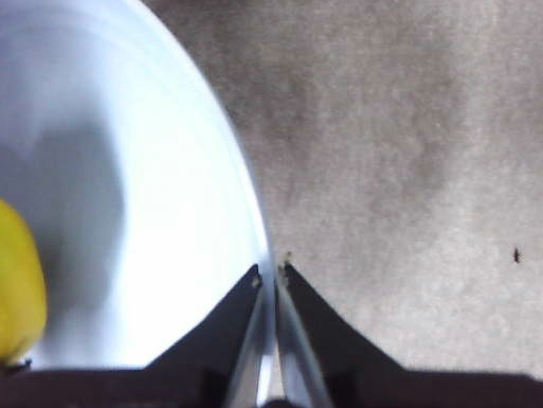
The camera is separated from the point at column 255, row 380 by 11.2 cm.
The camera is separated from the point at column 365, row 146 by 21.6 cm.
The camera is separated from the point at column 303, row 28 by 22.5 cm.
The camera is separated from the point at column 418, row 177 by 20.6 cm.
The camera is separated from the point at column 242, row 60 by 24.1 cm.
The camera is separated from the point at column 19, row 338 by 16.8 cm.
